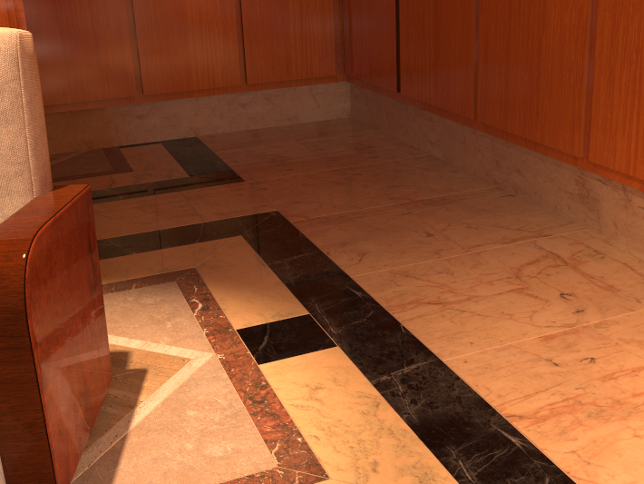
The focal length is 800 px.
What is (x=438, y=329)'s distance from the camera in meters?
2.44

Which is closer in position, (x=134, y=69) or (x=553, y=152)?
(x=553, y=152)

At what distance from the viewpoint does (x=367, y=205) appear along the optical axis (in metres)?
3.56

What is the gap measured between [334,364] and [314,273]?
651 mm

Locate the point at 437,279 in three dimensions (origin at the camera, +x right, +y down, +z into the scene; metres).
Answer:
(0.40, 0.13, 2.78)

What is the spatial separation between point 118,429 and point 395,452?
0.69 metres

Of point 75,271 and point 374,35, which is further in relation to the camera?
point 374,35

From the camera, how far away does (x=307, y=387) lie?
2165 millimetres

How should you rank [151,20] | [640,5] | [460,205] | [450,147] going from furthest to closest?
[151,20]
[450,147]
[460,205]
[640,5]

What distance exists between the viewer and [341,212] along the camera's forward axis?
11.4ft

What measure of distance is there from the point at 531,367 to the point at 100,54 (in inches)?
130

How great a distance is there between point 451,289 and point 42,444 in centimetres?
147

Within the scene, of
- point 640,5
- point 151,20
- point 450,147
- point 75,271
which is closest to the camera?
point 75,271

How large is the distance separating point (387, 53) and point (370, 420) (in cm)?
291

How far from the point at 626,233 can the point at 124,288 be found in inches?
72.4

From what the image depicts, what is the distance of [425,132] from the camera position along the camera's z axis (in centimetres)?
433

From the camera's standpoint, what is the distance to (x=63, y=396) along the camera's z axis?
5.72 feet

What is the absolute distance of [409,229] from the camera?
3.25 m

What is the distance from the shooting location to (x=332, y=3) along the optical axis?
4.94 metres

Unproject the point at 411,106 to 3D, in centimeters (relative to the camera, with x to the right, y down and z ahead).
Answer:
(50, -75, 444)

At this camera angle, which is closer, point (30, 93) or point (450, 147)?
point (30, 93)

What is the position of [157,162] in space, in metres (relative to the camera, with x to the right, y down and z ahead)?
(-0.90, -0.44, 4.42)

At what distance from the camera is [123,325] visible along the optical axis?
2.56 meters
